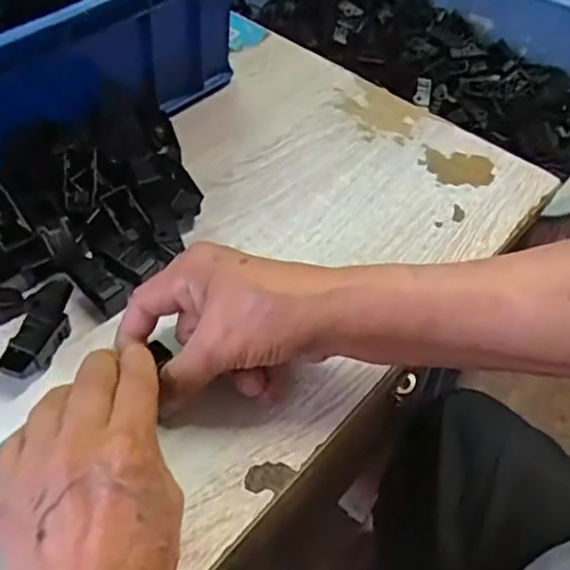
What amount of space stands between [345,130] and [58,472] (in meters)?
0.371

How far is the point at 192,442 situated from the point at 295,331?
97 millimetres

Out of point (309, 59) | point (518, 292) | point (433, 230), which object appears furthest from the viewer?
point (309, 59)

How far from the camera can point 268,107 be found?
0.563m

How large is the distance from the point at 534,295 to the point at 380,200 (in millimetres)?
200

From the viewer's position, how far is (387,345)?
0.351m

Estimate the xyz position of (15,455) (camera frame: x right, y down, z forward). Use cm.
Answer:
(-13.1, 8.3, 31.7)

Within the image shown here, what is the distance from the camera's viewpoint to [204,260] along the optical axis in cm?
36.1

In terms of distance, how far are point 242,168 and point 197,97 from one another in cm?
7.5

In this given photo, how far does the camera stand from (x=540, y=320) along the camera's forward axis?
32.6cm

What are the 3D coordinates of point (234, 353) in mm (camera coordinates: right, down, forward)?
(-27, 37, 349)

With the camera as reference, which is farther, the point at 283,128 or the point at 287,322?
the point at 283,128

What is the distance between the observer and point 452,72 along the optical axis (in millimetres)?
797

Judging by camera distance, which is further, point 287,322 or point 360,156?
point 360,156

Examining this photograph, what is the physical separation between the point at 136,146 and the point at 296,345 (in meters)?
0.210

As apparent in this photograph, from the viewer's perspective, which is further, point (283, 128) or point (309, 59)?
point (309, 59)

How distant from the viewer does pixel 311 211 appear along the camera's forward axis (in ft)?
1.620

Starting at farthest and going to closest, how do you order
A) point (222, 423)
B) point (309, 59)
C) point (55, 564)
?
point (309, 59) → point (222, 423) → point (55, 564)

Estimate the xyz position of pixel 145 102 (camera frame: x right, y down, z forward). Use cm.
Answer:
(-10.9, -14.3, 50.3)

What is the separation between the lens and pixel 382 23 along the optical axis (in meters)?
0.858

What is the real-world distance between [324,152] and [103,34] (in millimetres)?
193

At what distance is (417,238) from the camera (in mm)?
485

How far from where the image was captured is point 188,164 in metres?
0.495
